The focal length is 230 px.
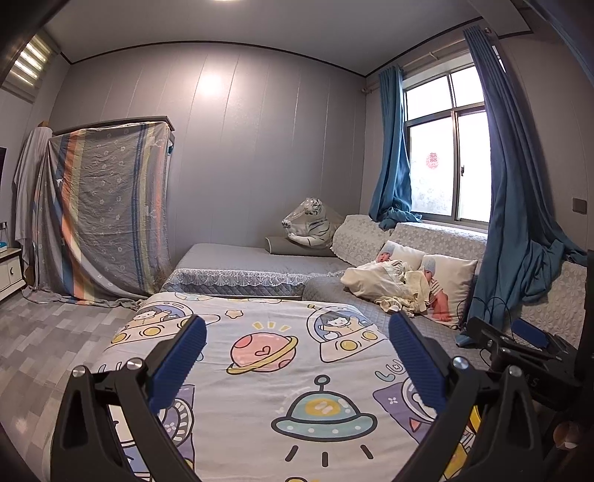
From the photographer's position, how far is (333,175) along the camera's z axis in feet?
8.57

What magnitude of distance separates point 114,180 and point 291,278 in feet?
5.69

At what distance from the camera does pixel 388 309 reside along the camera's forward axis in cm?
107.5

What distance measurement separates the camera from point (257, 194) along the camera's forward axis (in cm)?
239.8

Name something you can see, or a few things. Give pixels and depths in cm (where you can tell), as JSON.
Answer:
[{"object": "grey floor", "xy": [48, 352]}, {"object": "cartoon-print cloth", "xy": [260, 389], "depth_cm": 36.4}, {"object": "grey sofa", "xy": [371, 315]}]

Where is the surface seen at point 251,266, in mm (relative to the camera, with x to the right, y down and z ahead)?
(-345, 105, 1701)

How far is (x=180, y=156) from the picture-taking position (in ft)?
6.67

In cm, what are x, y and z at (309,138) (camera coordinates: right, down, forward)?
(13.8, -132.6, 243.6)

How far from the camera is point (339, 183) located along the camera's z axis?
2.66m

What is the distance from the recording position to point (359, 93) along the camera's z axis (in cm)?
250.2

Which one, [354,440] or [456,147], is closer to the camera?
[354,440]

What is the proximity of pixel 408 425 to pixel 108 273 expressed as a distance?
7.423 ft

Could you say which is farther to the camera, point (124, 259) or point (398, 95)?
point (398, 95)

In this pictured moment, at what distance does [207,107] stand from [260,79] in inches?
27.81

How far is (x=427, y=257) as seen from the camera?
1264mm

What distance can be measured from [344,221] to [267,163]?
1070 millimetres

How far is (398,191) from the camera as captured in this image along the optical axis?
203.2 centimetres
